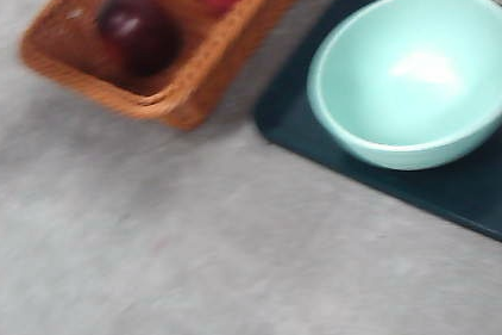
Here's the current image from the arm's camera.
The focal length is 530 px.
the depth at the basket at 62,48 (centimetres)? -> 47.0 centimetres.
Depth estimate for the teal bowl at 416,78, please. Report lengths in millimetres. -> That's 374 millimetres.
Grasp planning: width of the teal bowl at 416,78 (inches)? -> Something like 4.9 inches.
